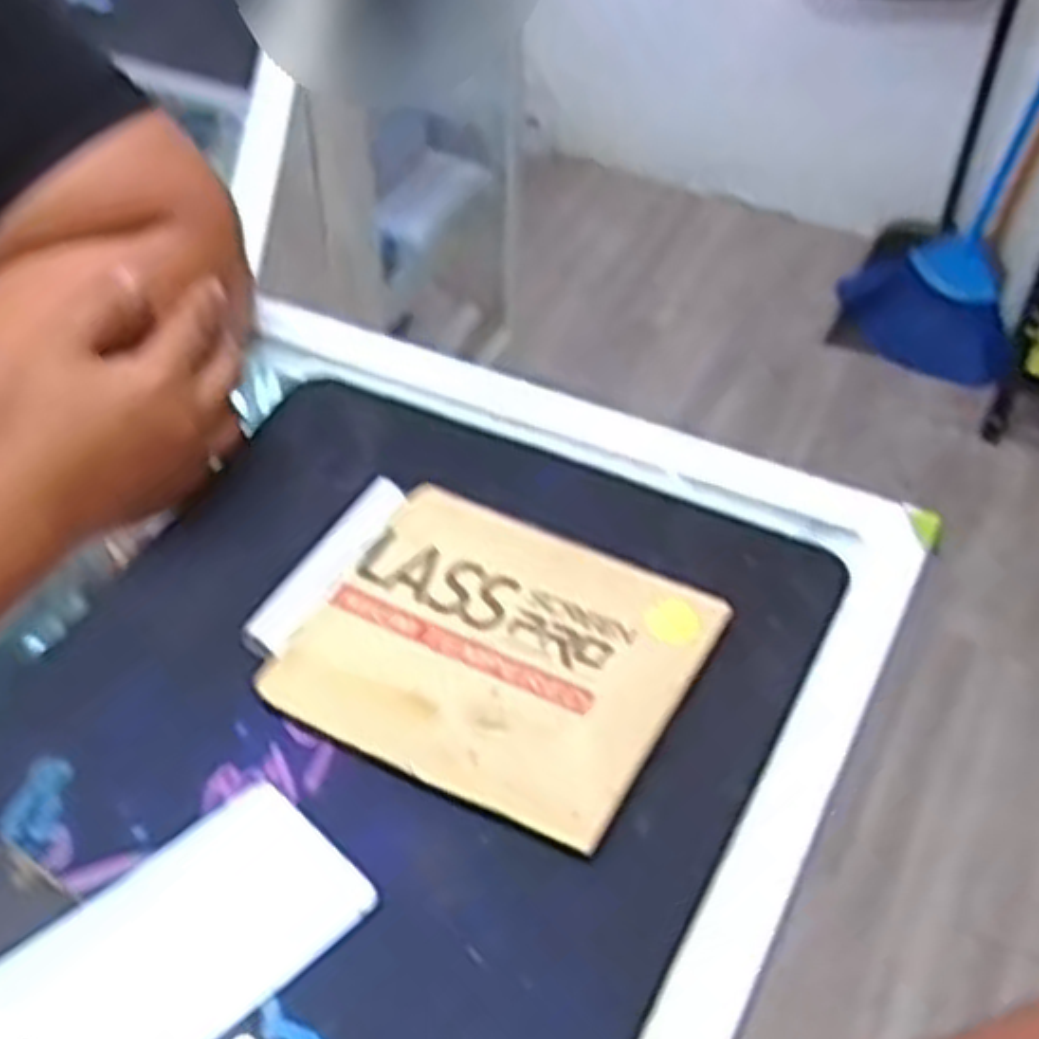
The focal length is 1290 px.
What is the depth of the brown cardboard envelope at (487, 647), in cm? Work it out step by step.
Edge pixels: (296, 571), (663, 735)
Actual size ≈ 17.2 cm
Apparent size = sqrt((663 - 296)^2 + (735 - 571)^2) = 402 px
Depth = focal length * actual size / apparent size = 1290 * 17.2 / 402 = 55.2 cm
